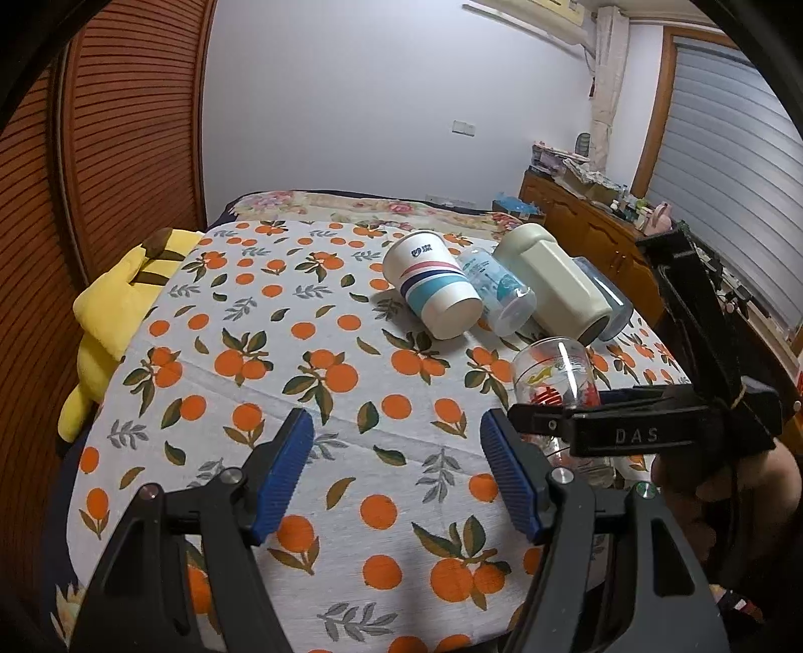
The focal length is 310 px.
real length of the cup located at (419, 263)? Round it.
Answer: around 4 inches
will need to grip the cup located at (419, 263), how wide is it
Round it.
Answer: around 2 inches
What is the distance between the camera and the cup located at (419, 263)? Round it.
Answer: around 10 inches
what depth is the orange-print cloth located at (397, 549) at
Round it.
Answer: around 5 inches
